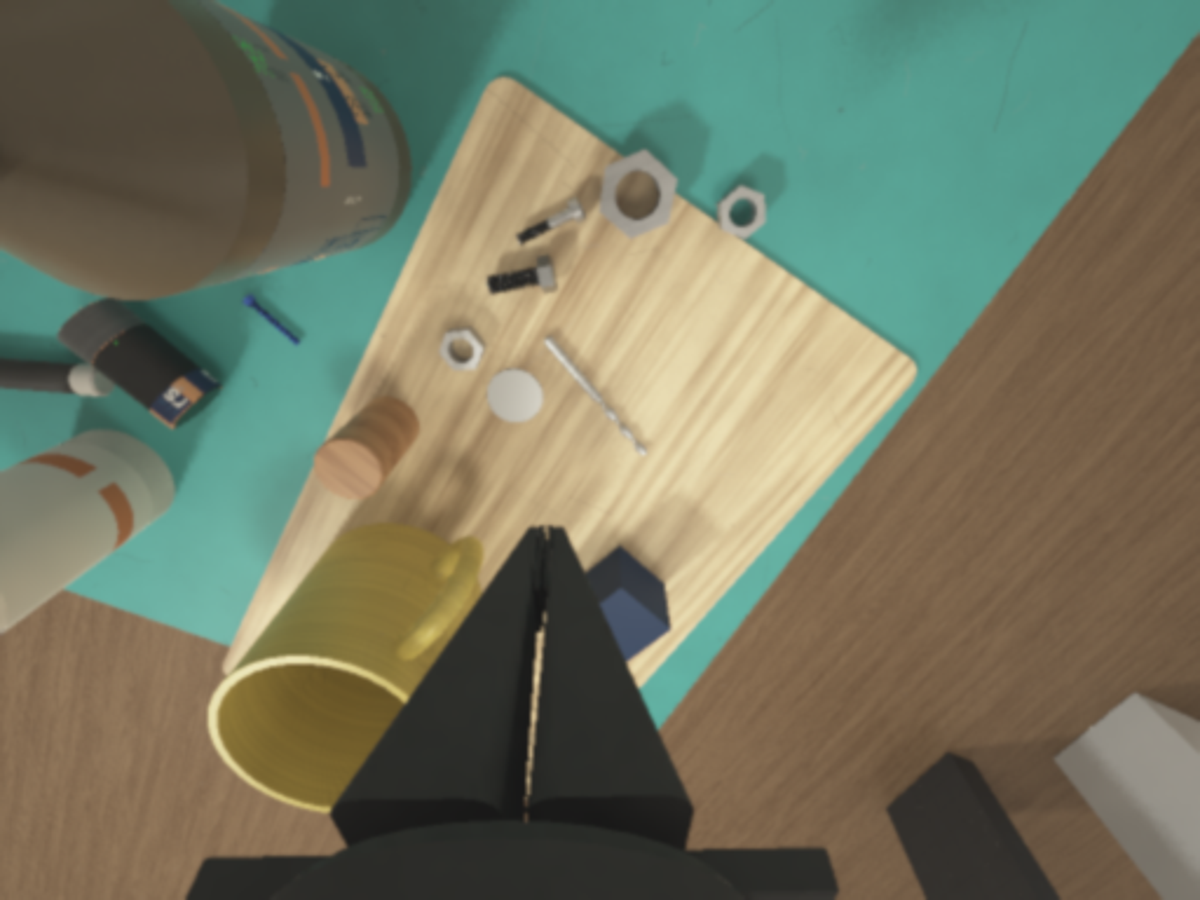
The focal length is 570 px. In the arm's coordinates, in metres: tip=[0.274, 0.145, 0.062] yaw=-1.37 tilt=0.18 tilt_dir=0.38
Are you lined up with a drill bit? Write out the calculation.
Drill bit: pixel (591, 390)
Going straight down, the gripper lands at: (573, 391)
Offset right in the picture ≈ 0.008 m
Offset up in the picture ≈ 0.003 m
Picture right, in the arm's axes = (cos(yaw), sin(yaw)) = (cos(-1.37), sin(-1.37)) = (0.199, -0.980)
Picture up, in the arm's axes = (-sin(yaw), cos(yaw)) = (0.980, 0.199)
Move = offset right × picture right + offset up × picture up = 0.008 × (0.199, -0.980) + 0.003 × (0.980, 0.199) = (0.005, -0.007) m
Target = tip + move = (0.274, 0.145) + (0.005, -0.007) = (0.279, 0.138) m
Distance to move = √(0.005² + (-0.007)²) = 0.009 m
Lined up (within 0.02 m)? 0.009 < 0.02, so yes
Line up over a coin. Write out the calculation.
Coin: pixel (514, 394)
Going straight down, the gripper lands at: (573, 391)
Offset right in the picture ≈ -0.026 m
Offset up in the picture ≈ -0.002 m
Picture right, in the arm's axes = (cos(yaw), sin(yaw)) = (cos(-1.37), sin(-1.37)) = (0.199, -0.980)
Picture up, in the arm's axes = (-sin(yaw), cos(yaw)) = (0.980, 0.199)
Move = offset right × picture right + offset up × picture up = -0.026 × (0.199, -0.980) + (-0.002) × (0.980, 0.199) = (-0.007, 0.025) m
Target = tip + move = (0.274, 0.145) + (-0.007, 0.025) = (0.267, 0.170) m
Distance to move = √((-0.007)² + 0.025²) = 0.026 m
Lined up before moving (within 0.02 m)? 0.026 ≥ 0.02, so no
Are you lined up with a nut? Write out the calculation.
Nut: pixel (455, 357)
Going straight down, the gripper lands at: (573, 391)
Offset right in the picture ≈ -0.050 m
Offset up in the picture ≈ 0.015 m
Picture right, in the arm's axes = (cos(yaw), sin(yaw)) = (cos(-1.37), sin(-1.37)) = (0.199, -0.980)
Picture up, in the arm's axes = (-sin(yaw), cos(yaw)) = (0.980, 0.199)
Move = offset right × picture right + offset up × picture up = -0.050 × (0.199, -0.980) + 0.015 × (0.980, 0.199) = (0.005, 0.052) m
Target = tip + move = (0.274, 0.145) + (0.005, 0.052) = (0.279, 0.197) m
Distance to move = √(0.005² + 0.052²) = 0.052 m
Lined up (within 0.02 m)? 0.052 ≥ 0.02, so no
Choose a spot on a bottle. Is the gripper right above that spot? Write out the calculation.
Bottle: pixel (183, 146)
Going straight down, the gripper lands at: (573, 391)
Offset right in the picture ≈ -0.067 m
Offset up in the picture ≈ 0.087 m
Picture right, in the arm's axes = (cos(yaw), sin(yaw)) = (cos(-1.37), sin(-1.37)) = (0.199, -0.980)
Picture up, in the arm's axes = (-sin(yaw), cos(yaw)) = (0.980, 0.199)
Move = offset right × picture right + offset up × picture up = -0.067 × (0.199, -0.980) + 0.087 × (0.980, 0.199) = (0.072, 0.083) m
Target = tip + move = (0.274, 0.145) + (0.072, 0.083) = (0.346, 0.228) m
Distance to move = √(0.072² + 0.083²) = 0.110 m
Lined up (within 0.02 m)? 0.110 ≥ 0.02, so no
